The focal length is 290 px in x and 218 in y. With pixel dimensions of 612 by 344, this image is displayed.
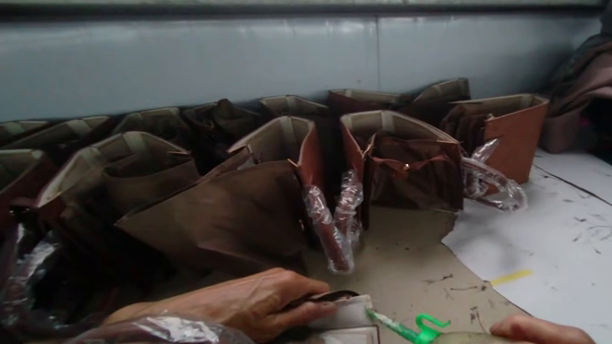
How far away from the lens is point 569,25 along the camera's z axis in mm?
826

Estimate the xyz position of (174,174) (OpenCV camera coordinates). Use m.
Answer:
(-0.160, 0.003, 0.413)

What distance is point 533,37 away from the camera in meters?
0.844

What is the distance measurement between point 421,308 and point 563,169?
1.917ft

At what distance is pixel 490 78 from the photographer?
3.005ft

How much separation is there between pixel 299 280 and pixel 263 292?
29 mm

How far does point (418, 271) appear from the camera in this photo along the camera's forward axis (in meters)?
0.399

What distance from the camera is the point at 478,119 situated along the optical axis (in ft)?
1.575

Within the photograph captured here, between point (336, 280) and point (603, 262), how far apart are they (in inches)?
15.11

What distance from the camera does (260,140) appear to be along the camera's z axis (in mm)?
507

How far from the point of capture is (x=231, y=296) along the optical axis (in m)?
0.229

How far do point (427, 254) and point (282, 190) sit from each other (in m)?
0.255

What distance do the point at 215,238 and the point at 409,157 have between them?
0.313 m

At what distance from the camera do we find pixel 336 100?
0.747m

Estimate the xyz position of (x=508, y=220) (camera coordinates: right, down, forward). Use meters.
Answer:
(0.356, 0.117, 0.457)

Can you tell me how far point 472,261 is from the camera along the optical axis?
1.292ft

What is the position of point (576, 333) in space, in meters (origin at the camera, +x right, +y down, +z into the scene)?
(0.140, 0.113, 0.129)
